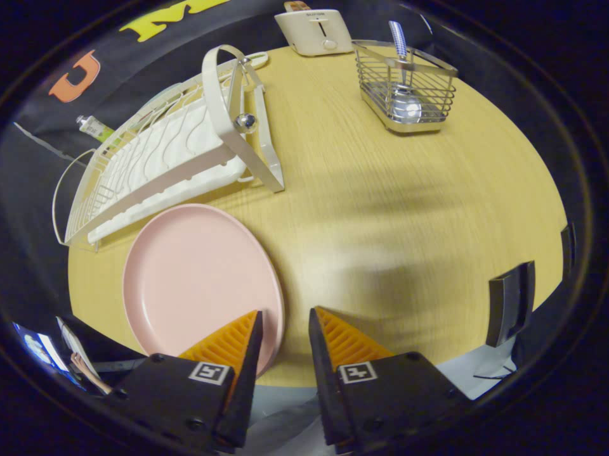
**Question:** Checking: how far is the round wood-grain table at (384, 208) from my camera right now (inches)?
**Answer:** 6.7 inches

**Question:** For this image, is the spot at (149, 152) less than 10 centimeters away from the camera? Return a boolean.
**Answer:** False

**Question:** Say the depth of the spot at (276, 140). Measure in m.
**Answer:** 0.214 meters

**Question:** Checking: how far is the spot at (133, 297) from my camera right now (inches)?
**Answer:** 6.5 inches

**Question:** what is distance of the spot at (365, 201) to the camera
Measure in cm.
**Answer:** 17.5 centimeters

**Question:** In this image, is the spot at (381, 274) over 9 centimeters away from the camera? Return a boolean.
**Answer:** True

